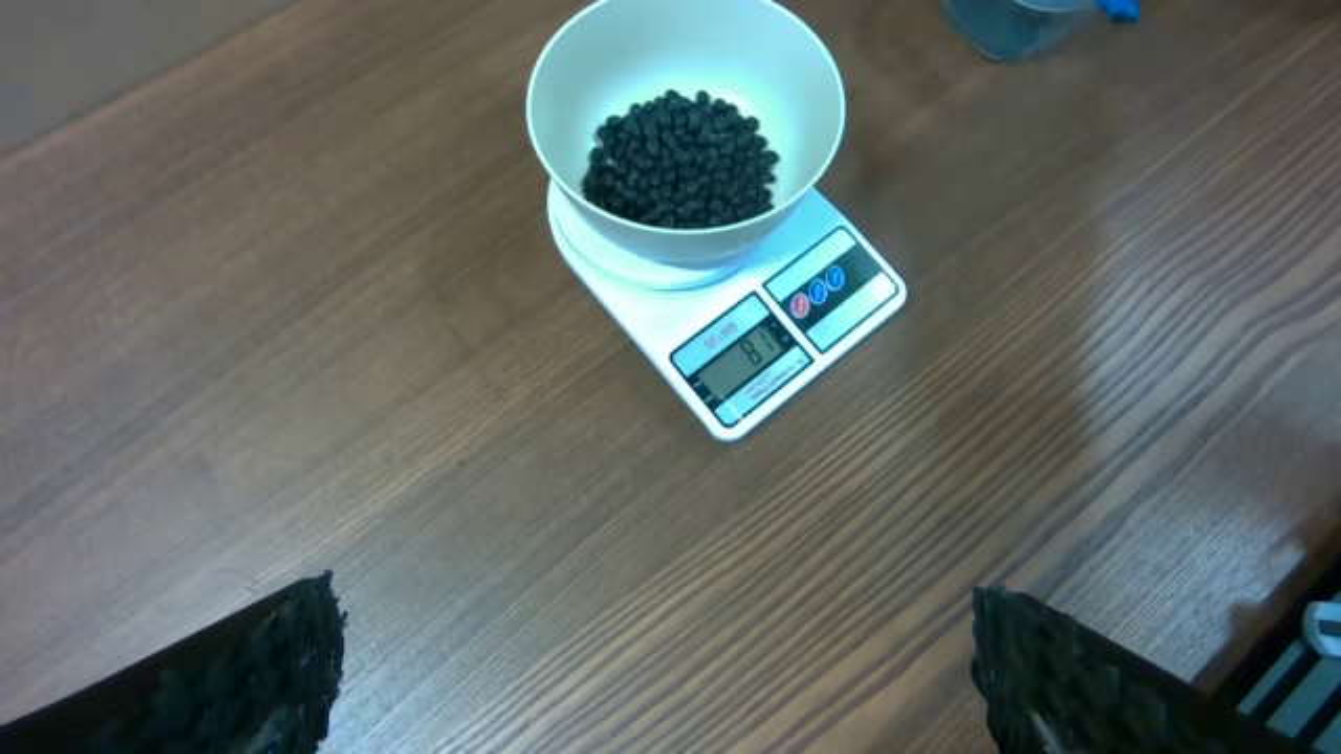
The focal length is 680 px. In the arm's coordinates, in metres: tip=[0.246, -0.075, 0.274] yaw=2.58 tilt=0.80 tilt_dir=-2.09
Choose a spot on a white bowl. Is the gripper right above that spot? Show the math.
White bowl: pixel (635, 49)
Spot straight below the gripper: (686, 620)
Offset right in the image ≈ -0.031 m
Offset up in the image ≈ 0.317 m
Image right, in the arm's axes = (cos(yaw), sin(yaw)) = (cos(2.58), sin(2.58)) = (-0.846, 0.533)
Image up, in the arm's axes = (-sin(yaw), cos(yaw)) = (-0.533, -0.846)
Move = offset right × image right + offset up × image up = -0.031 × (-0.846, 0.533) + 0.317 × (-0.533, -0.846) = (-0.143, -0.285) m
Goal = tip + move = (0.246, -0.075) + (-0.143, -0.285) = (0.103, -0.360) m
Length of the move = √((-0.143)² + (-0.285)²) = 0.319 m
Lined up (within 0.02 m)? 0.319 ≥ 0.02, so no
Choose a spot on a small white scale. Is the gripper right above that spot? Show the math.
Small white scale: pixel (742, 325)
Spot straight below the gripper: (686, 620)
Offset right in the image ≈ 0.033 m
Offset up in the image ≈ 0.162 m
Image right, in the arm's axes = (cos(yaw), sin(yaw)) = (cos(2.58), sin(2.58)) = (-0.846, 0.533)
Image up, in the arm's axes = (-sin(yaw), cos(yaw)) = (-0.533, -0.846)
Move = offset right × image right + offset up × image up = 0.033 × (-0.846, 0.533) + 0.162 × (-0.533, -0.846) = (-0.114, -0.119) m
Goal = tip + move = (0.246, -0.075) + (-0.114, -0.119) = (0.132, -0.194) m
Length of the move = √((-0.114)² + (-0.119)²) = 0.165 m
Lined up (within 0.02 m)? 0.165 ≥ 0.02, so no
